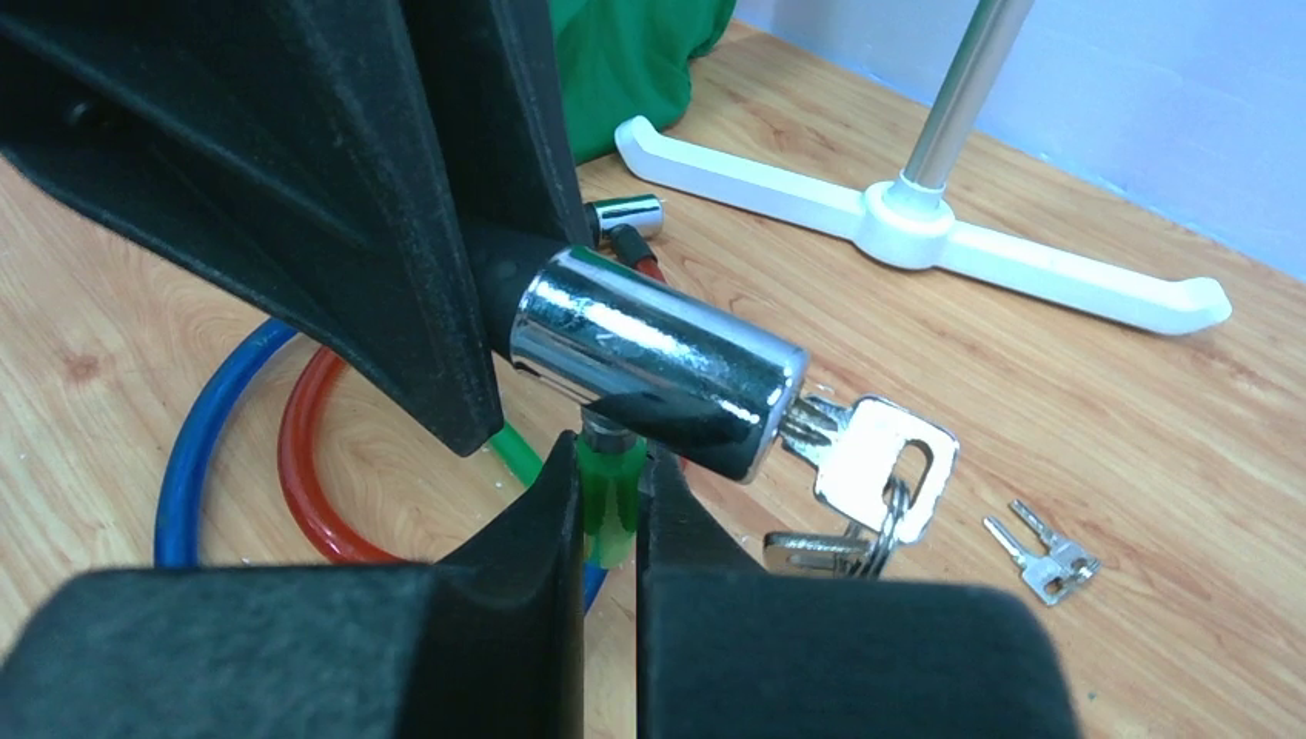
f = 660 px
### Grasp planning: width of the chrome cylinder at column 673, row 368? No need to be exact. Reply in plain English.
Approximately 2 cm.

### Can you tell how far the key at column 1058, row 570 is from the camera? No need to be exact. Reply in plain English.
Looks like 27 cm.

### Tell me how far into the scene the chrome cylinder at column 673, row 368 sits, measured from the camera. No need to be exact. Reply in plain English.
It's 9 cm away.

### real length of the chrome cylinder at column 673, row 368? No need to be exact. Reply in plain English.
4 cm or so.

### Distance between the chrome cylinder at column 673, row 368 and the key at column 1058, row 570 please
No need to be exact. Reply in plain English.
About 26 cm apart.

